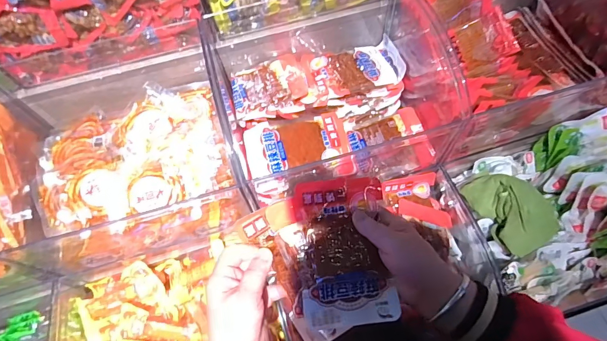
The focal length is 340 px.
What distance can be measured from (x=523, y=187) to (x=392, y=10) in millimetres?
334

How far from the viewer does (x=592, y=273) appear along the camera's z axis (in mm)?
530

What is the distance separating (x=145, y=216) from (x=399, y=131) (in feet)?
1.30

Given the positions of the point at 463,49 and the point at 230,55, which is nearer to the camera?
the point at 463,49

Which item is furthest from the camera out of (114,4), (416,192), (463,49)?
(416,192)

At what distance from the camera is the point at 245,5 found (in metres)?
0.50

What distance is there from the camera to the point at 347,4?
1.778 ft

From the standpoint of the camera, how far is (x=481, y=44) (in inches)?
19.71

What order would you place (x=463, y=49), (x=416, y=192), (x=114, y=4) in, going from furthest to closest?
1. (x=416, y=192)
2. (x=463, y=49)
3. (x=114, y=4)

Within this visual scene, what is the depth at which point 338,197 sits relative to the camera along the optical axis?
0.37 metres

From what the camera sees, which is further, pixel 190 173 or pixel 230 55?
pixel 230 55

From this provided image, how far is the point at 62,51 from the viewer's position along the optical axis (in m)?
0.48

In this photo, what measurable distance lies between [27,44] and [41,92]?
0.09m

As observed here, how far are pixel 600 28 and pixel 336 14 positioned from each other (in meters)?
0.42

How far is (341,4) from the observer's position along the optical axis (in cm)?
53.9

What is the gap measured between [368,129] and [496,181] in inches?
7.91

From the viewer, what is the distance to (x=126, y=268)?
1.737 ft

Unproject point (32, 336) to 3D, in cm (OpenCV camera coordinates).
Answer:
(-43.0, 26.2, 54.5)

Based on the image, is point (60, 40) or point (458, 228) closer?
point (60, 40)

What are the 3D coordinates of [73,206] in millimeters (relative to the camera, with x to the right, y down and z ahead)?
(-317, 50, 474)

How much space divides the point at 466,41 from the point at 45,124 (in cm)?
67.0

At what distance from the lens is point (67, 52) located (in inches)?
19.21

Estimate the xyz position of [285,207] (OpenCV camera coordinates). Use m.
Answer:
(-0.018, 0.038, 0.353)
